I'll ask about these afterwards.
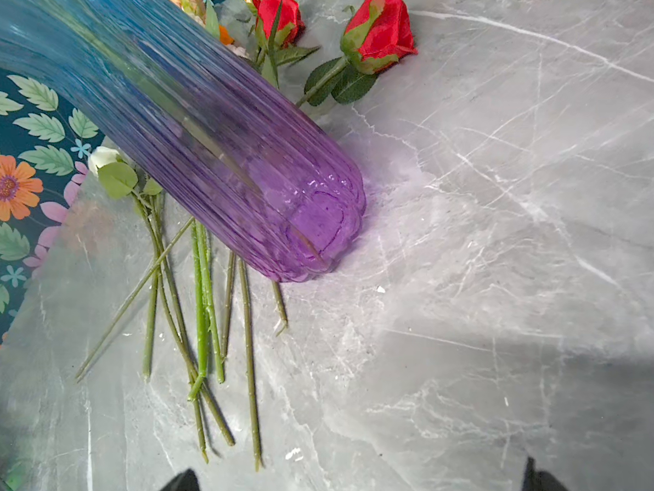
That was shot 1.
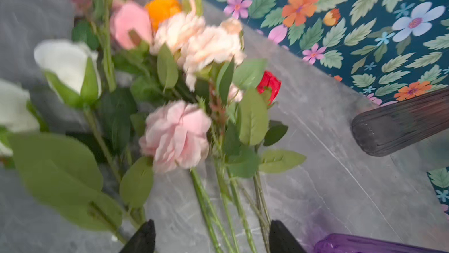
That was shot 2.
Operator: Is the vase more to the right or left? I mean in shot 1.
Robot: left
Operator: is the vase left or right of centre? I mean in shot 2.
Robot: right
